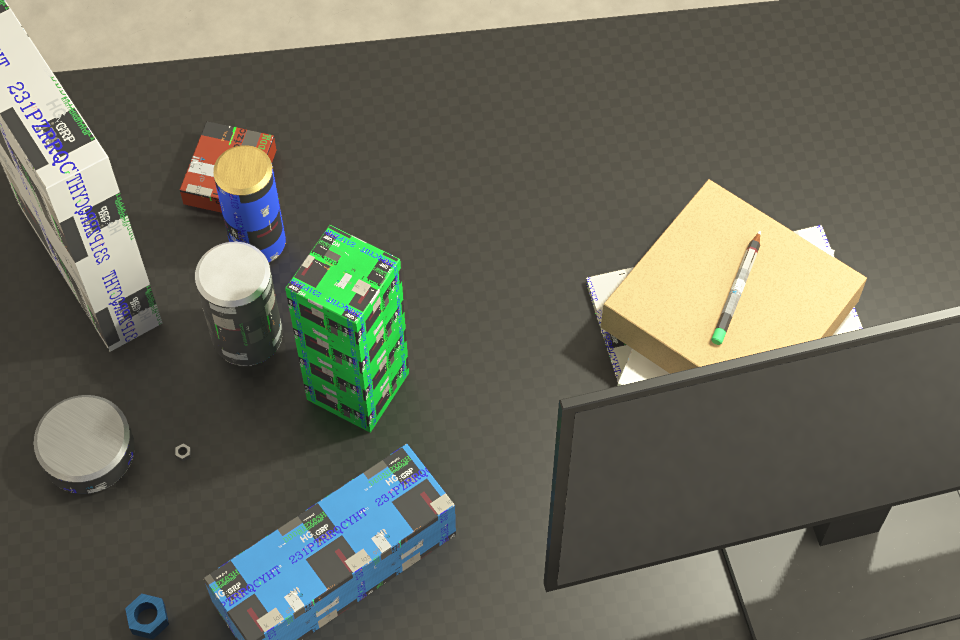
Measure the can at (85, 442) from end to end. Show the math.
Actual size ≈ 8.3 cm
Edges: (41, 465), (127, 422)
Size in pixels = √((127 − 41)² + (465 − 422)²) = 96 px
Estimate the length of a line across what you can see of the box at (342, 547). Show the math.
Actual size ≈ 21.2 cm
Edges: (228, 625), (438, 484)
Size in pixels = √((438 − 228)² + (625 − 484)²) = 253 px
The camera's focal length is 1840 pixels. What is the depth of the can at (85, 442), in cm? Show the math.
Distance = focal length × actual size / size in pixels = 1840 × 8.3 / 96 = 159.1 cm
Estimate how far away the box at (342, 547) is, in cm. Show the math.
Distance = focal length × actual size / size in pixels = 1840 × 21.2 / 253 = 154.2 cm
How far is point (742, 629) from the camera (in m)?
1.581
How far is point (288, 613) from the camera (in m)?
1.514
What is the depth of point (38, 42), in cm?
297.4
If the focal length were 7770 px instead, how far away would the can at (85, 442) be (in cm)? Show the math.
Distance = focal length × actual size / size in pixels = 7770 × 8.3 / 96 = 671.8 cm
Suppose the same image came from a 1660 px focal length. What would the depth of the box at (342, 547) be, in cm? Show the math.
Distance = focal length × actual size / size in pixels = 1660 × 21.2 / 253 = 139.1 cm
